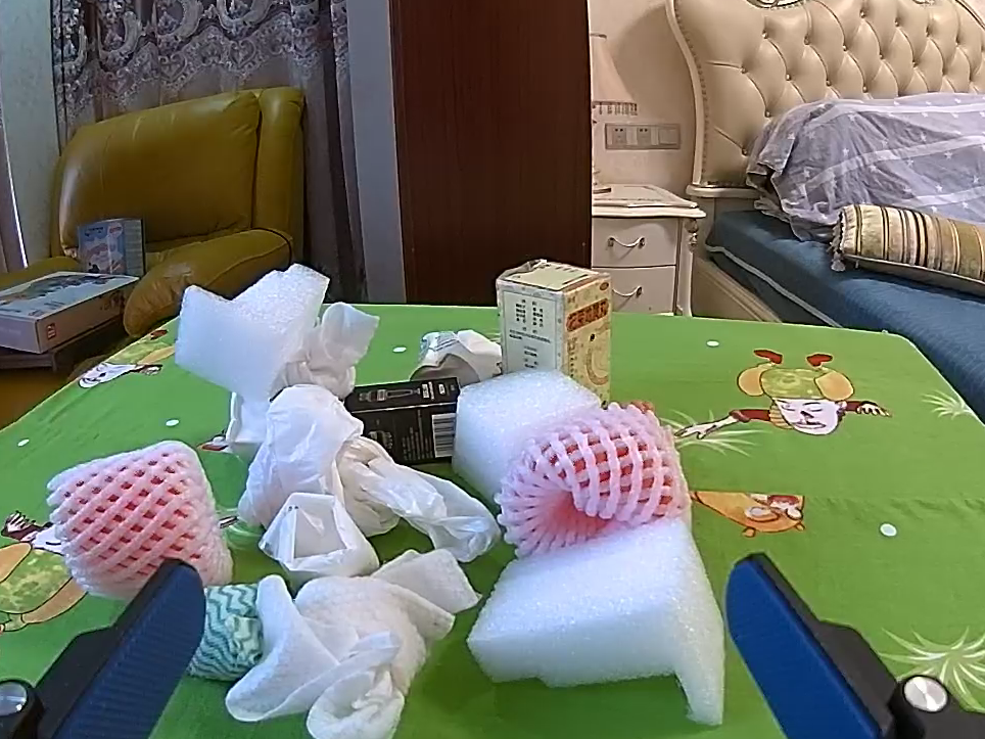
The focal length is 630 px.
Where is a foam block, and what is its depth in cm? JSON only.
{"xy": [506, 413], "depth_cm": 32.5}
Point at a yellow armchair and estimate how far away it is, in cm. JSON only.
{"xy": [210, 174], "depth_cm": 153.6}
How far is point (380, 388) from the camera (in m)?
0.39
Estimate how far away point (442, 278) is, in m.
0.91
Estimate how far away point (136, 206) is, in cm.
155.9
